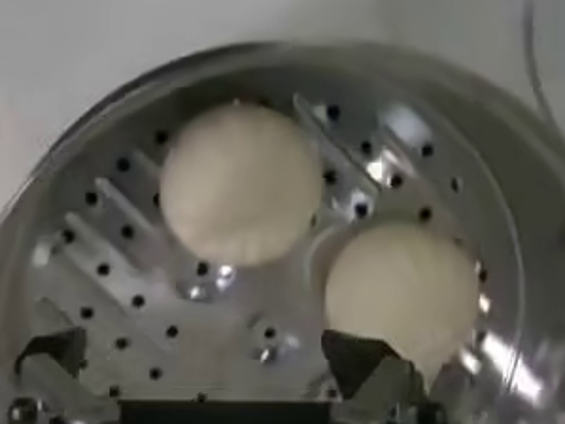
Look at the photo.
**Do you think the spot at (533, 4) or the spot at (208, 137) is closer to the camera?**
spot at (208, 137)

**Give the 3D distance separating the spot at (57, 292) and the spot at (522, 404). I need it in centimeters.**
25.0

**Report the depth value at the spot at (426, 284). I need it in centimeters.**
30.8

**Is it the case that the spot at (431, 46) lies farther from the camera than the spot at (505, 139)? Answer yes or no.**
Yes.

